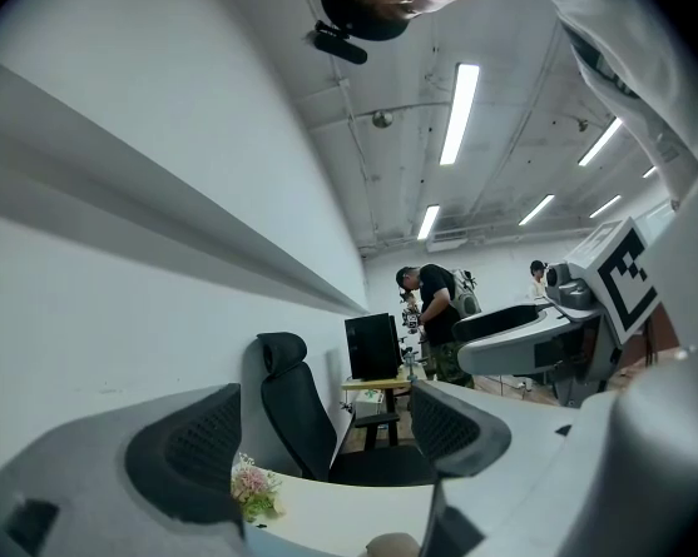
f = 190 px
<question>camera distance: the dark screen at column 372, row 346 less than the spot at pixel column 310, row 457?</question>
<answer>no</answer>
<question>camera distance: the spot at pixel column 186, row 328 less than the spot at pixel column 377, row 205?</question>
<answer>yes</answer>
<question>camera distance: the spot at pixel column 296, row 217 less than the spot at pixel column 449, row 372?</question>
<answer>yes</answer>
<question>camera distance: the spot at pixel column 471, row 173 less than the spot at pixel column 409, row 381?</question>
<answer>no</answer>
